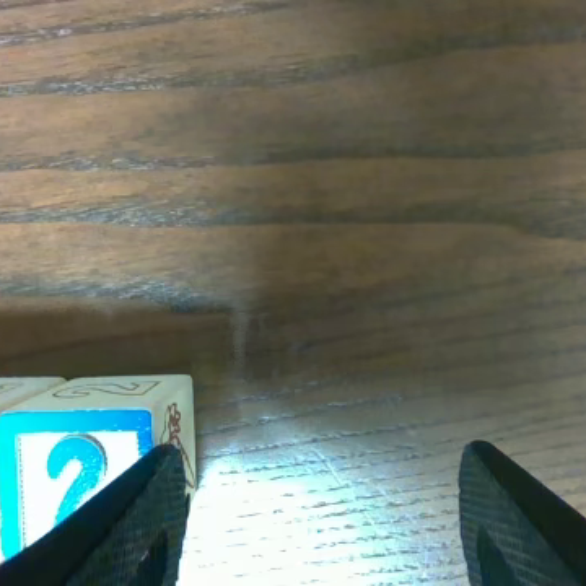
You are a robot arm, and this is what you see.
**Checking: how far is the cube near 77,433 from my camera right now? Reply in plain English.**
Its depth is about 94 mm.

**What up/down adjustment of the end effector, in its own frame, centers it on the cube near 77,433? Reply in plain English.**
Offset is 9 mm up.

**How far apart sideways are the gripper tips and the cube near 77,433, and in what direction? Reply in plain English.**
I'd say 42 mm to the left.

